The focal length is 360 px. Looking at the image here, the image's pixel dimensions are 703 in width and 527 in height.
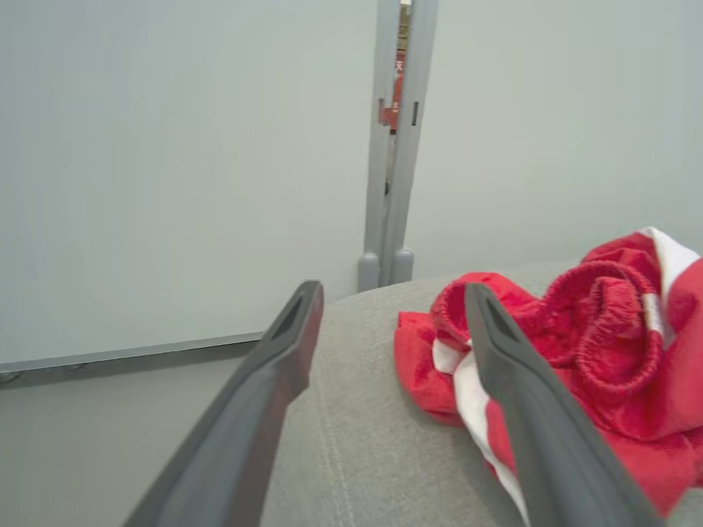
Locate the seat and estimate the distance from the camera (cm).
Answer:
[367,440], 24.8 cm

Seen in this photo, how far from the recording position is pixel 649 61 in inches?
22.21

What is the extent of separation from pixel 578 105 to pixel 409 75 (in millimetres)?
314

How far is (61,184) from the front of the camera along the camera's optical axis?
1.612 feet

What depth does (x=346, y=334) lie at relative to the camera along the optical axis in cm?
33.4

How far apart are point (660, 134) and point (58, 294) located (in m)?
1.105

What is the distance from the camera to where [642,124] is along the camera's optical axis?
628mm

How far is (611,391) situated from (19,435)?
822mm

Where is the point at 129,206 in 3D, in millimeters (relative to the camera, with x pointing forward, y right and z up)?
(526, -311, 81)

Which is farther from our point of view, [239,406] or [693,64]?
[693,64]

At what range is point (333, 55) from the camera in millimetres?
481

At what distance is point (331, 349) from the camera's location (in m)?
0.325

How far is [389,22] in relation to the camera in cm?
47.5

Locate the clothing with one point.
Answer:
(616,352)

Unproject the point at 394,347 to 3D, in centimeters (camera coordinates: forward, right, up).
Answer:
(28.7, 3.5, -6.8)

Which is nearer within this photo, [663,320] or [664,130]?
[663,320]

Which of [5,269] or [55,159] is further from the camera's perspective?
[5,269]

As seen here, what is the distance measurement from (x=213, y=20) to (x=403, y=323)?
42.1 centimetres

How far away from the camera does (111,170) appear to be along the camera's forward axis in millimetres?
497
